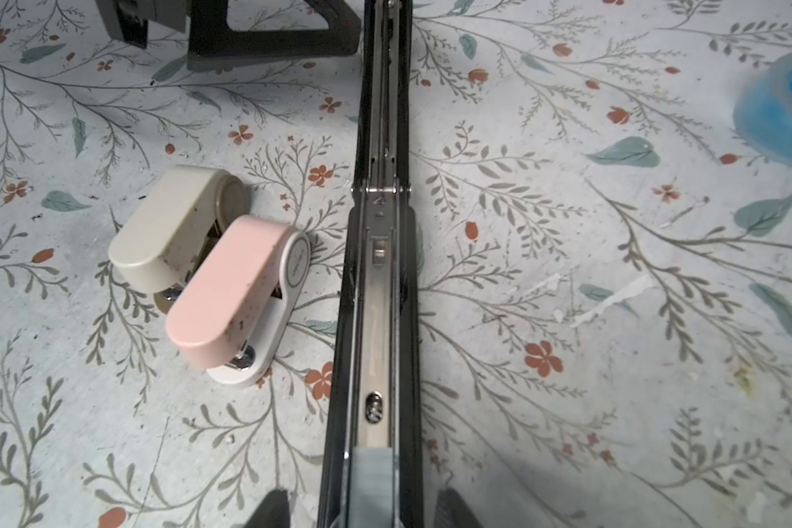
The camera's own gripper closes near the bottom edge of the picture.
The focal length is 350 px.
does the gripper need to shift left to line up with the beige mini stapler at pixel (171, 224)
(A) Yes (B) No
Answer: A
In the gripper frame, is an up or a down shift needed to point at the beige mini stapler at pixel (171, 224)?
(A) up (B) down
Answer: A
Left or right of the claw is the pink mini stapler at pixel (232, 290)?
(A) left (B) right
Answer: A
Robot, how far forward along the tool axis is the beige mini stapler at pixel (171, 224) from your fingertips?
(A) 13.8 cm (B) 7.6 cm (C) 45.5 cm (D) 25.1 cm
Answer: B
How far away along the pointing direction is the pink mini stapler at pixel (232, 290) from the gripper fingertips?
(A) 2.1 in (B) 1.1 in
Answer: A
